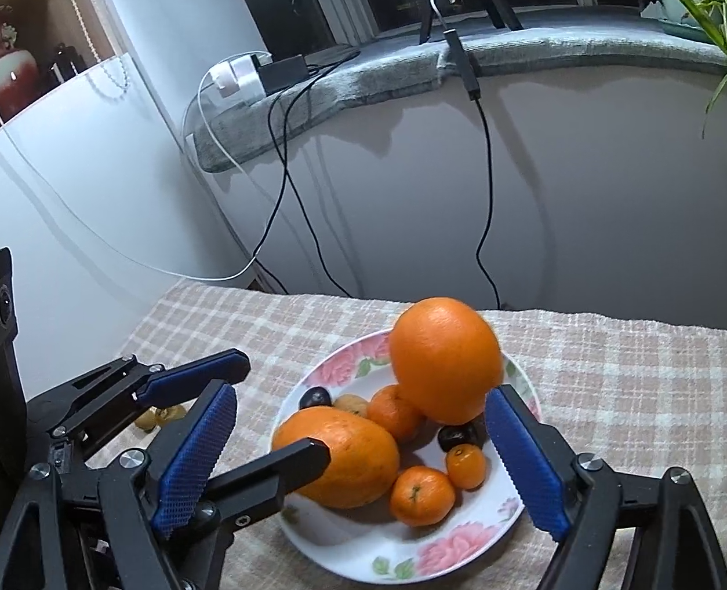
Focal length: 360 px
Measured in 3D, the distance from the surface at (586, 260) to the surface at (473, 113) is 22.0 centimetres.
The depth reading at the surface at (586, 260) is 36.9 centimetres.
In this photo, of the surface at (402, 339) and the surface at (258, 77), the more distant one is the surface at (258, 77).
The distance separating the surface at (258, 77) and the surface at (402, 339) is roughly 40.7 centimetres.
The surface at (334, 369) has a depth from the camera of 26.7 centimetres.
